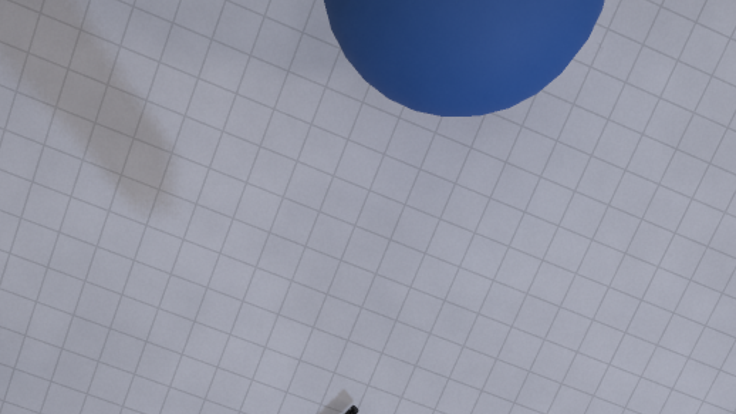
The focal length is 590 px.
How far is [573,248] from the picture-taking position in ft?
0.612

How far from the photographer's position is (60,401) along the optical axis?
0.190m

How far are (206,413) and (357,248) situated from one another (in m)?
0.074

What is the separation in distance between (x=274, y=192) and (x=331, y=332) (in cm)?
4.8

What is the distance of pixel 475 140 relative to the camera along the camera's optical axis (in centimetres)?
18.0

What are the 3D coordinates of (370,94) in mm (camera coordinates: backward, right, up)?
(-178, 1, 34)

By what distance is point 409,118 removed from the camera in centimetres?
17.9

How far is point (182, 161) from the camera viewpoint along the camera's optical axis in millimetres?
179

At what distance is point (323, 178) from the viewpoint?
0.594 ft

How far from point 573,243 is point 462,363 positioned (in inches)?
2.07

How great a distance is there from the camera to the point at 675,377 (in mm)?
194

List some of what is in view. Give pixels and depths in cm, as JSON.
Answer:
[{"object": "ball", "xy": [462, 29], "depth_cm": 11.5}]

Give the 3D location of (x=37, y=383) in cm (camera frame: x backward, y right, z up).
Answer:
(-18.9, -10.6, -5.7)

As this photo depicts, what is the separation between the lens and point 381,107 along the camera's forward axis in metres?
0.178
